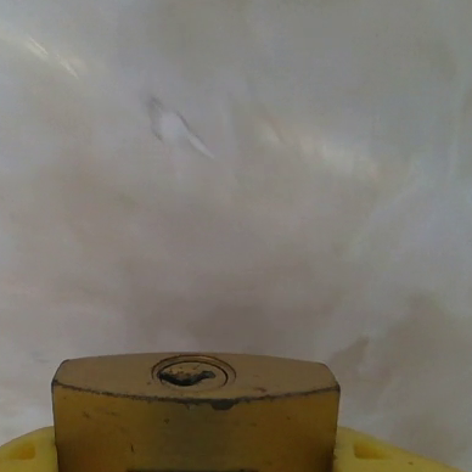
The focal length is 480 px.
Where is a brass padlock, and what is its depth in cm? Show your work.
Pixel: (194, 456)
Edges: (59, 458), (331, 458)
Size in pixels = 331 - 59 = 272 px
Actual size: about 4.5 cm
Depth = focal length * actual size / size in pixels = 480 * 4.5 / 272 = 7.9 cm
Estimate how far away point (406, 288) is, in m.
0.122
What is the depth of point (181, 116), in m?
0.106
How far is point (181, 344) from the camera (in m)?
0.129
